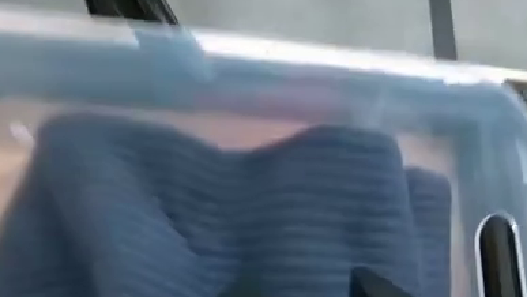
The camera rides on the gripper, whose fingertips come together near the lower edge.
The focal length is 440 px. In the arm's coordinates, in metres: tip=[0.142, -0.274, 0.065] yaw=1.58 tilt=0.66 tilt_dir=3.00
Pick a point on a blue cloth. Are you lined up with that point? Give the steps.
Blue cloth: at (233, 236)
Spot straight below the gripper: (295, 293)
Gap right in the image ~ -0.019 m
Gap up in the image ~ 0.019 m
Image right, in the arm's axes = (cos(yaw), sin(yaw)) = (cos(1.58), sin(1.58)) = (-0.009, 1.000)
Image up, in the arm's axes = (-sin(yaw), cos(yaw)) = (-1.000, -0.009)
Move = gap right * image right + gap up * image up = -0.019 * (-0.009, 1.000) + 0.019 * (-1.000, -0.009) = (-0.019, -0.019) m
Target = tip + move = (0.142, -0.274) + (-0.019, -0.019) = (0.123, -0.293) m
Distance to move = sqrt((-0.019)**2 + (-0.019)**2) = 0.027 m
Lined up (within 0.02 m)? 0.027 >= 0.02, so no
